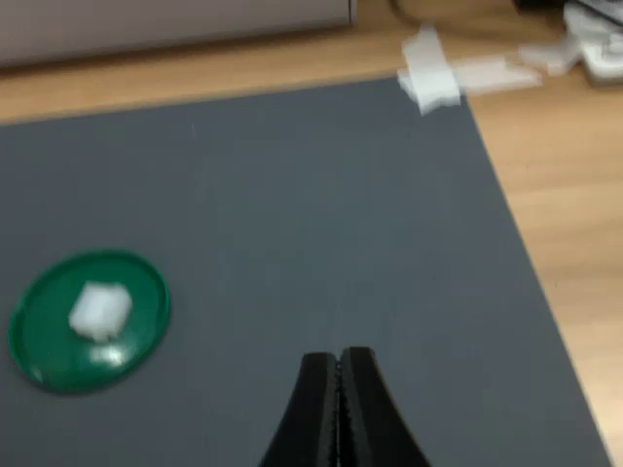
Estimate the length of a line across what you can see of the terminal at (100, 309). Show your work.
Actual size ≈ 2.8 cm
Edges: (78, 298), (125, 322)
Size in pixels = √((125 − 78)² + (322 − 298)²) = 53 px
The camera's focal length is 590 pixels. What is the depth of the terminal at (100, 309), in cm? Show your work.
Distance from the camera = focal length × actual size ÷ size in pixels = 590 × 2.8 ÷ 53 = 31.2 cm
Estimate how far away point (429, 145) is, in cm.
39.1
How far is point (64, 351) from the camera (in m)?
0.320
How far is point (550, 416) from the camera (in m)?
0.281
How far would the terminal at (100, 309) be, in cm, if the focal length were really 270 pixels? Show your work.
Distance from the camera = focal length × actual size ÷ size in pixels = 270 × 2.8 ÷ 53 = 14.3 cm
